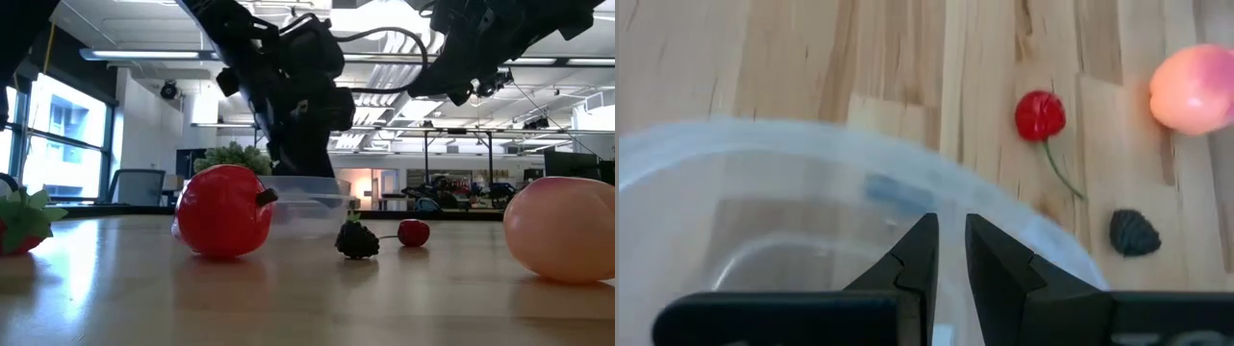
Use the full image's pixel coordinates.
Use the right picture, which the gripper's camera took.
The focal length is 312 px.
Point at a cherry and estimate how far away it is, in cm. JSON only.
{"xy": [1041, 115], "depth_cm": 16.0}
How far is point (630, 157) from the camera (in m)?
0.107
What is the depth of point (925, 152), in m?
0.145
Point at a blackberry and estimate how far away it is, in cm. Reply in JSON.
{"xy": [1136, 233], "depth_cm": 16.6}
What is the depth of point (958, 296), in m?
0.143
